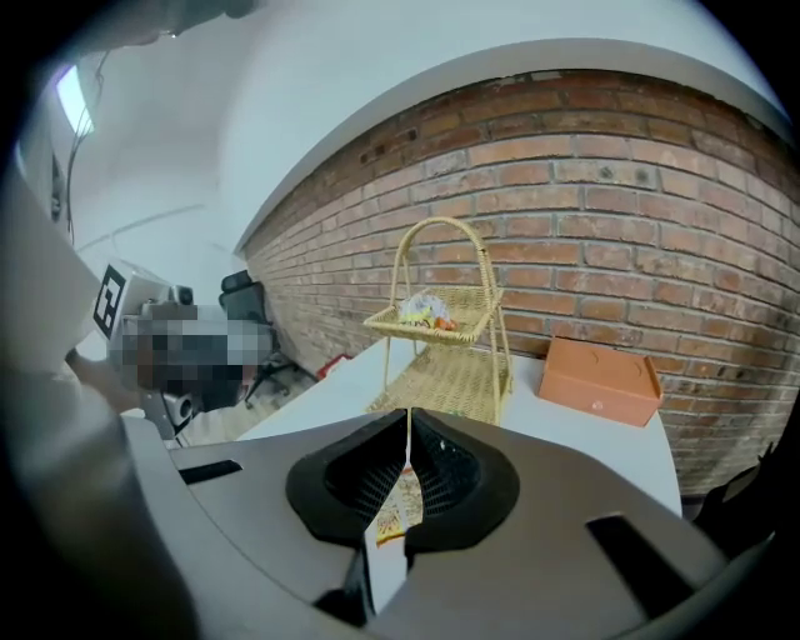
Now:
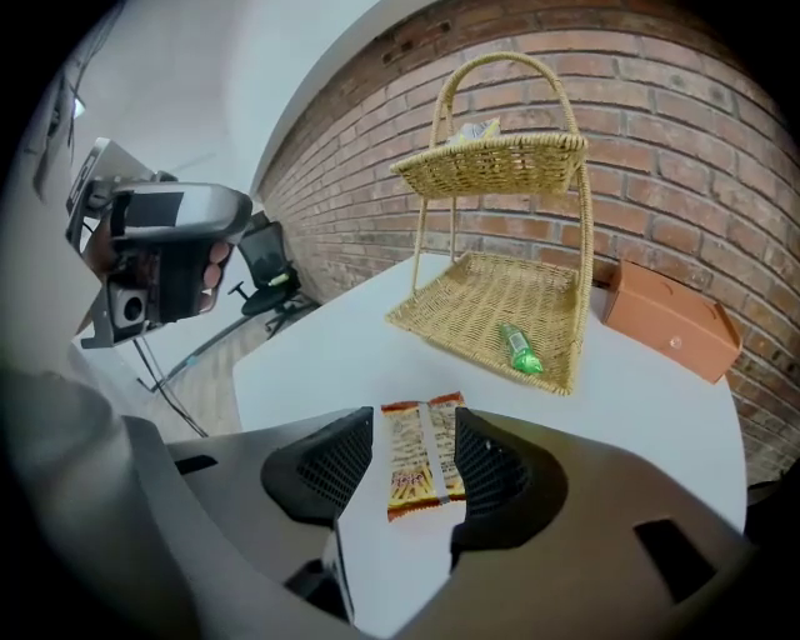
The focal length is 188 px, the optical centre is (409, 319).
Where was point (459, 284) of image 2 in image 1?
[420, 373]
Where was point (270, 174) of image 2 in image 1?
[256, 237]
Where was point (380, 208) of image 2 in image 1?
[357, 291]
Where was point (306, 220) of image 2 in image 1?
[289, 287]
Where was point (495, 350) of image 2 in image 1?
hidden
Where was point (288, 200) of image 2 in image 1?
[271, 265]
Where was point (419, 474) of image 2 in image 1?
[393, 518]
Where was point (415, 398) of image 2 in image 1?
hidden
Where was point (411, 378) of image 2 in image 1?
hidden
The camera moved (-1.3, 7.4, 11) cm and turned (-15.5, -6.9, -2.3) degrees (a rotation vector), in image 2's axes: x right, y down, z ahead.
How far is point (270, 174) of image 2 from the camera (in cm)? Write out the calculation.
Same point in image 1: (256, 237)
Lens distortion: too large to triangulate
Depth ~ 113.5 cm
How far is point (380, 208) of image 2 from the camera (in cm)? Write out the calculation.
Same point in image 1: (357, 291)
Lens distortion: too large to triangulate
Depth ~ 62.2 cm
